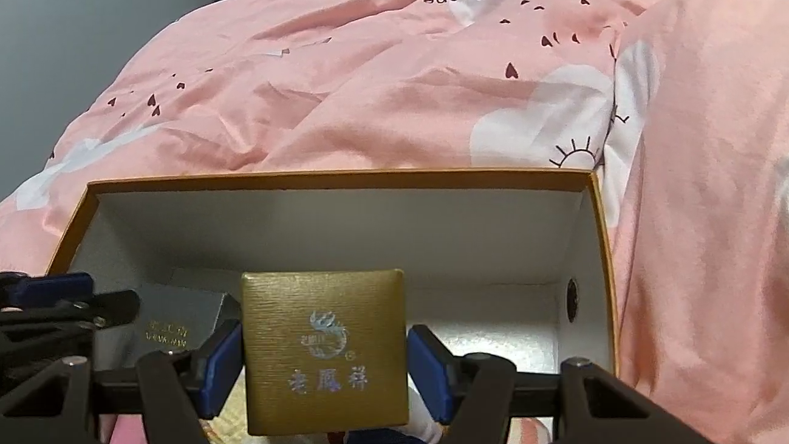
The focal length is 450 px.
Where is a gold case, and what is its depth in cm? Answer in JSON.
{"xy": [324, 350], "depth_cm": 13.7}
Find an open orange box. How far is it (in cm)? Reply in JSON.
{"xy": [602, 240], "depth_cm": 16.1}
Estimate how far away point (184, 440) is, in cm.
6.3
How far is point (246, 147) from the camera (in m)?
0.405
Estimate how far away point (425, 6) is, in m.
0.521
